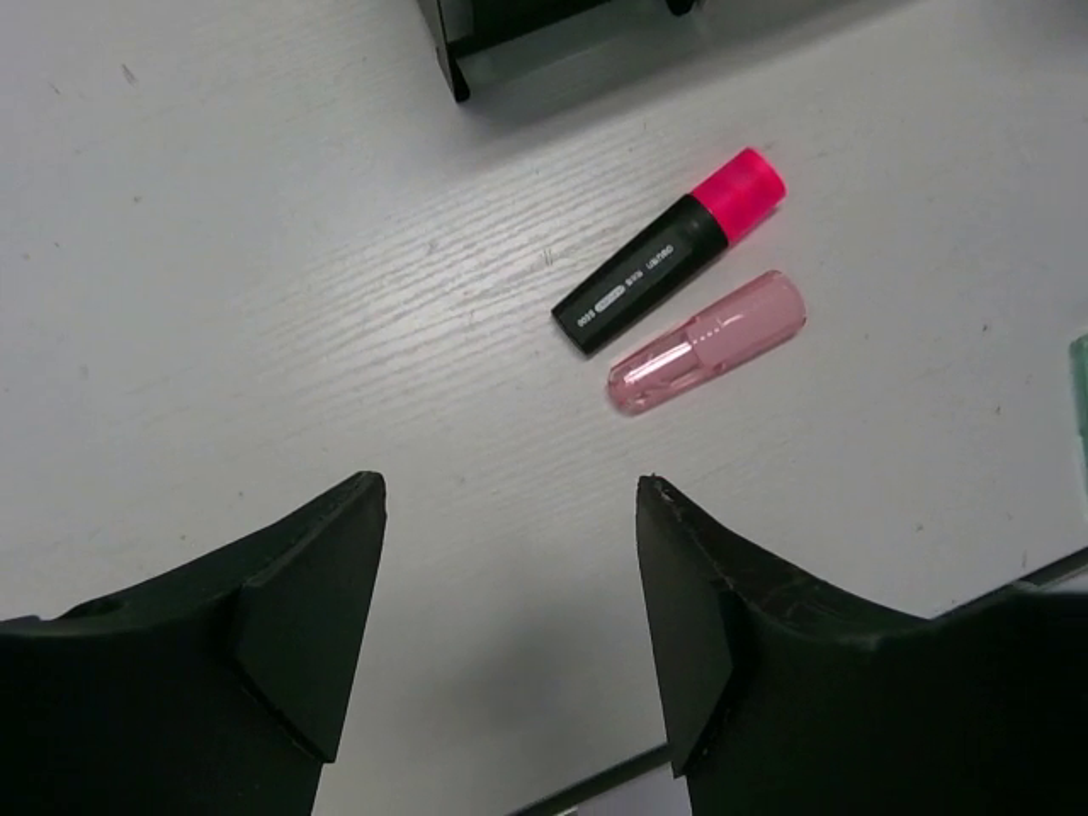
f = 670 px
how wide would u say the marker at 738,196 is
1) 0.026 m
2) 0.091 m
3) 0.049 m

1) 0.026 m

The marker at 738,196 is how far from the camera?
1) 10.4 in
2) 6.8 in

1) 10.4 in

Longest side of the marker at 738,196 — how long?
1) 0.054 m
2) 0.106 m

2) 0.106 m

